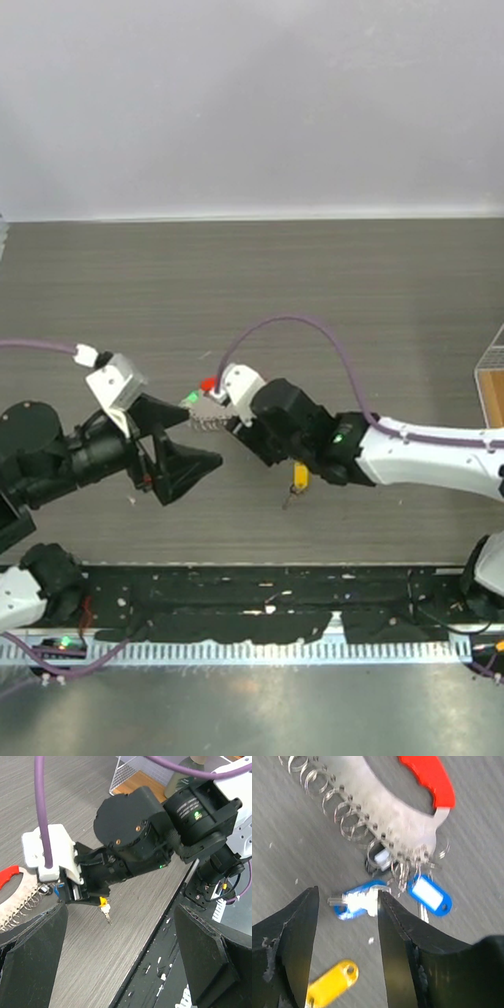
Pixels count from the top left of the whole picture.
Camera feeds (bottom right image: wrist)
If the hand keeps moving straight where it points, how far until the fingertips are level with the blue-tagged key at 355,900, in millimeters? 31 mm.
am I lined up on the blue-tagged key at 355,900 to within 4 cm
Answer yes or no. no
